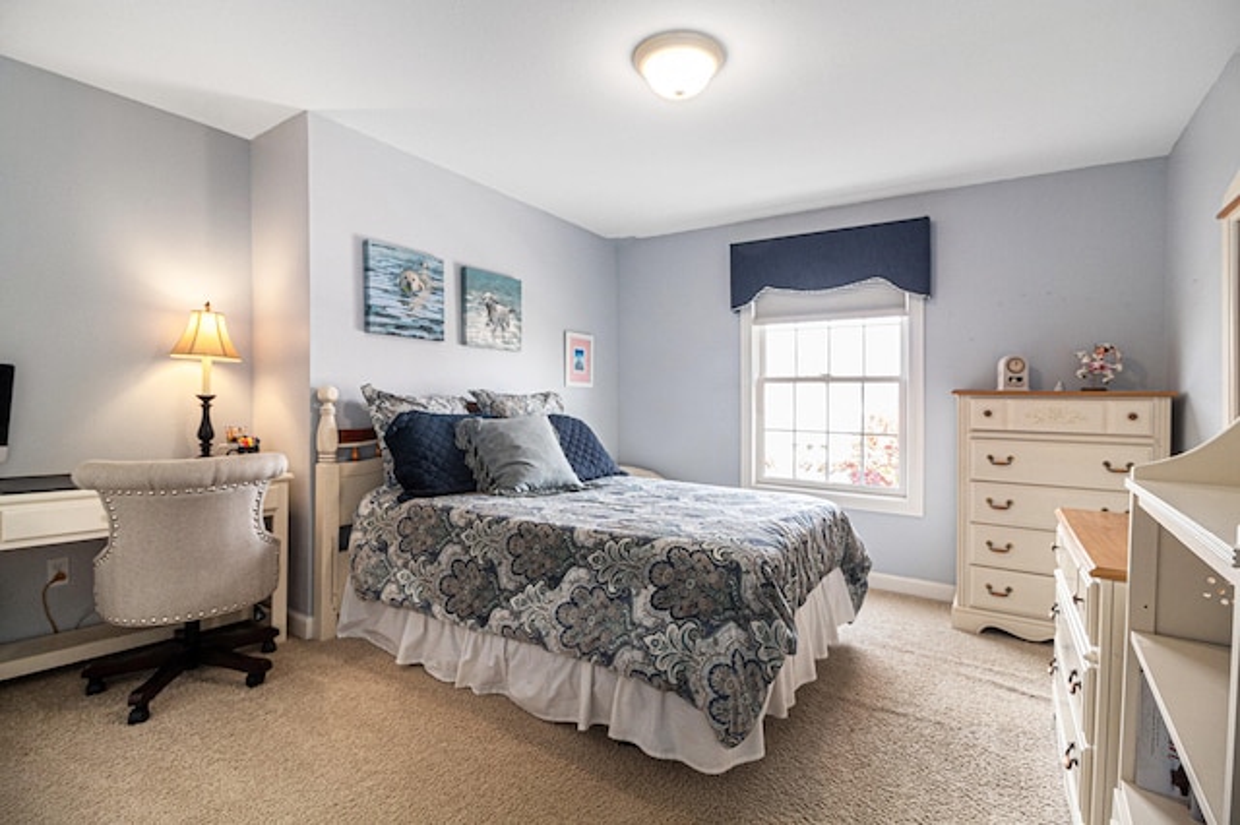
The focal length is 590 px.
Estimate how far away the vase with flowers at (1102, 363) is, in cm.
300.4
